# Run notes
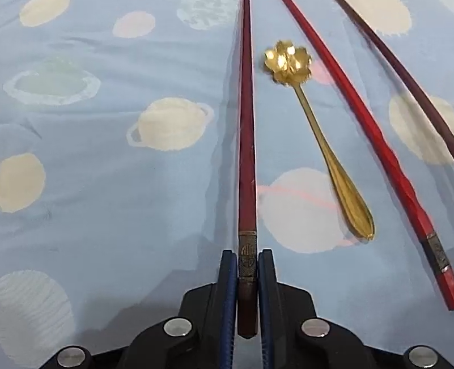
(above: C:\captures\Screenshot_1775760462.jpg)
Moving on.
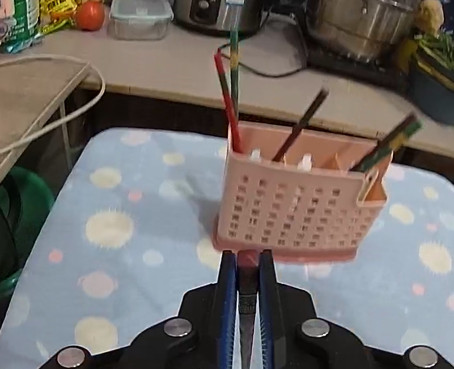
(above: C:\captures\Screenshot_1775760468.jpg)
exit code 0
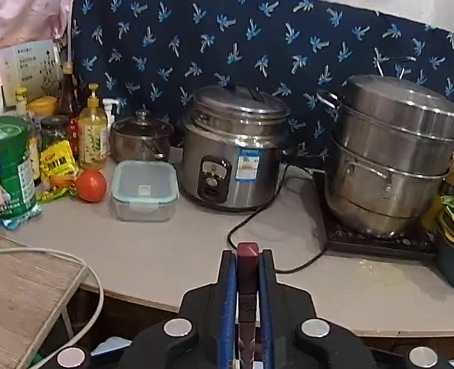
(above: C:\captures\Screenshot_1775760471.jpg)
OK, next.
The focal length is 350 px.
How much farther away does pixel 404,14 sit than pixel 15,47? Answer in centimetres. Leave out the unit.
14.7
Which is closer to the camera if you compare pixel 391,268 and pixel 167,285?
pixel 167,285
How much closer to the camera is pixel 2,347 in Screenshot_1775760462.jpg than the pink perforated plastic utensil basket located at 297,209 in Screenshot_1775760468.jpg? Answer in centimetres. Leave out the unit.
23.3
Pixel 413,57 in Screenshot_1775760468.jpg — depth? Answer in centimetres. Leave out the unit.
73.8
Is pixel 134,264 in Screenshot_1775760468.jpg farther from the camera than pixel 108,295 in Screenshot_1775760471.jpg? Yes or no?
no
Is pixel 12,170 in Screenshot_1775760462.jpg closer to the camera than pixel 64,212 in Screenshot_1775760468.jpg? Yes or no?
yes
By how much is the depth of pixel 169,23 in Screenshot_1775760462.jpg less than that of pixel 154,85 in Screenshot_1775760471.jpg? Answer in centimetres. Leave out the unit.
83.1
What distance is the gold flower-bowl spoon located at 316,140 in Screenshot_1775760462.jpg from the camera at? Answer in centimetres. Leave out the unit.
17.3
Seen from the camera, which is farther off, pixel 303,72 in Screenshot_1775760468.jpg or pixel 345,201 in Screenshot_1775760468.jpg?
pixel 303,72 in Screenshot_1775760468.jpg
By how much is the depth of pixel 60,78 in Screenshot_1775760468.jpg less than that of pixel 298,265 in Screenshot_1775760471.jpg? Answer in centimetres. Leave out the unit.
15.4
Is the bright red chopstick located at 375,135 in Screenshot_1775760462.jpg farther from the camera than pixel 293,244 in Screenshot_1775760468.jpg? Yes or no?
no
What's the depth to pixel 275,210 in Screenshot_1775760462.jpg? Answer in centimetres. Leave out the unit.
15.8
